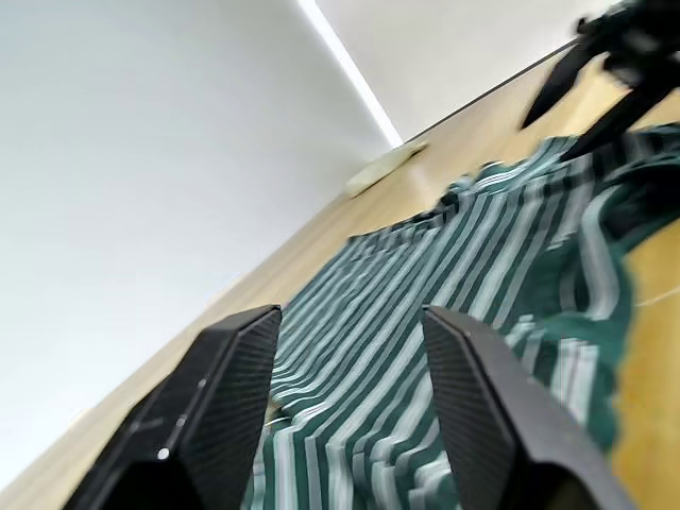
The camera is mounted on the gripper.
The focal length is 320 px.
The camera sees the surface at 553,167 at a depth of 0.297 meters.
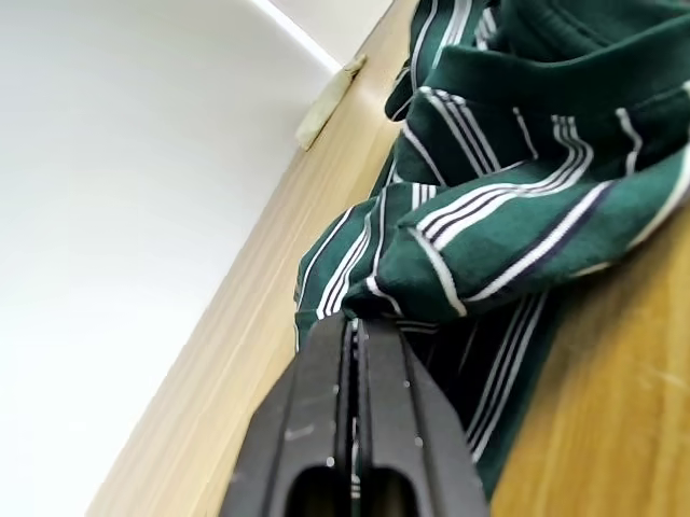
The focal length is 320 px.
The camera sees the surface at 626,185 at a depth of 0.064 meters.
